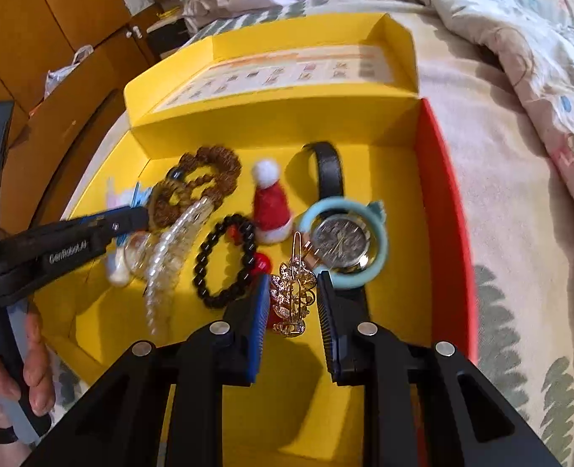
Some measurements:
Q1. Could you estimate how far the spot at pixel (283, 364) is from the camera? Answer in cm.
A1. 13.9

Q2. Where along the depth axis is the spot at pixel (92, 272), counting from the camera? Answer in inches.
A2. 8.7

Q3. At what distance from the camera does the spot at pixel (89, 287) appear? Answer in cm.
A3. 21.0

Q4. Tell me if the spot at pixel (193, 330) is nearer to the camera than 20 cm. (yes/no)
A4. Yes

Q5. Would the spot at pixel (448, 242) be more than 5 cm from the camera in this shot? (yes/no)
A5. Yes

